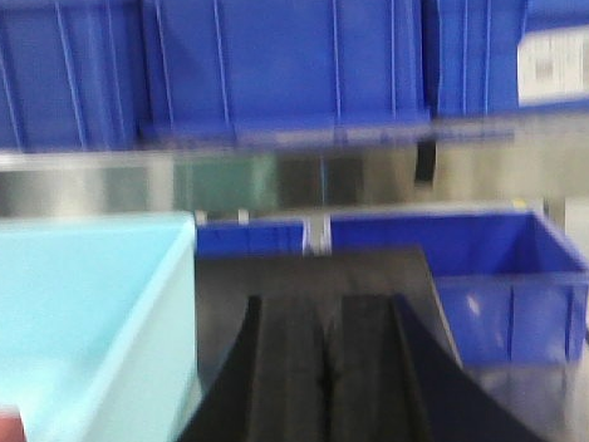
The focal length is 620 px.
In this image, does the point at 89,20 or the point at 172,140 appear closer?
the point at 89,20

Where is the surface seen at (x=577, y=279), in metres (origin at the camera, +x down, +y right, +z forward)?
(0.094, 0.454, 0.995)

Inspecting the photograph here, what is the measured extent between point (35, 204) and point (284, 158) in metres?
0.23

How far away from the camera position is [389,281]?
0.55 metres

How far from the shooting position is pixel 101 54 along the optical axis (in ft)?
2.09

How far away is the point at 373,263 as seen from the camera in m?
0.59

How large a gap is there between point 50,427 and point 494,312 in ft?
2.67

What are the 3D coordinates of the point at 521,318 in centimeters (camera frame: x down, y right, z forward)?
(16.2, 37.9, 104.1)

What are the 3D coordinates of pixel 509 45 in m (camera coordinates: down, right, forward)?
(-0.196, 0.240, 0.675)

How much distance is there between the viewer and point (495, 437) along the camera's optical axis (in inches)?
3.07

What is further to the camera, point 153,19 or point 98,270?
point 153,19

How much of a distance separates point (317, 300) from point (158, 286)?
20.7cm

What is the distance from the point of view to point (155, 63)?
721 millimetres

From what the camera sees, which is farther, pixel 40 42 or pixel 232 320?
pixel 40 42

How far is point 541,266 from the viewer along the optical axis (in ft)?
3.91

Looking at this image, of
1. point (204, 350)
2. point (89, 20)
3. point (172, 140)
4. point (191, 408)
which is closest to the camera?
point (191, 408)

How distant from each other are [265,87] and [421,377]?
0.66m

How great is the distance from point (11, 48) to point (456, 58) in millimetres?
470

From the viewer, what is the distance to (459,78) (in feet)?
2.27

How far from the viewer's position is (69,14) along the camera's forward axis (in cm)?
61.6

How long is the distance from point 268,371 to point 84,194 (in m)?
0.52

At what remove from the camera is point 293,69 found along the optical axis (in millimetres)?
710

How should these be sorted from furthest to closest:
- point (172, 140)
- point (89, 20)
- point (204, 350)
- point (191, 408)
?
point (172, 140), point (89, 20), point (204, 350), point (191, 408)
